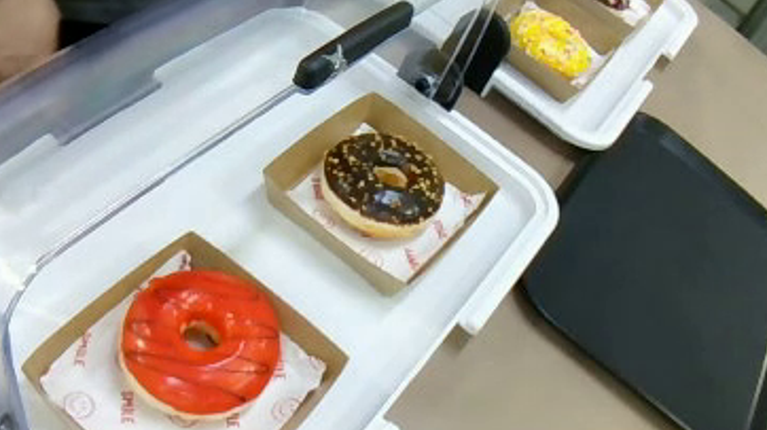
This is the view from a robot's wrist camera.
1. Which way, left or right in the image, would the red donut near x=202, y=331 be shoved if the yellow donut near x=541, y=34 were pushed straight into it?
left
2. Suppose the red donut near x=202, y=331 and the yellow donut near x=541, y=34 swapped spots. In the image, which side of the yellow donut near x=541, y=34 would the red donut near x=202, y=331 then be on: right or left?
right
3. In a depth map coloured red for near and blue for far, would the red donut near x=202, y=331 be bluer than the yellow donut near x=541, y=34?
no
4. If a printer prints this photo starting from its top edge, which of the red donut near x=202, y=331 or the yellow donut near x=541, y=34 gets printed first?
the yellow donut
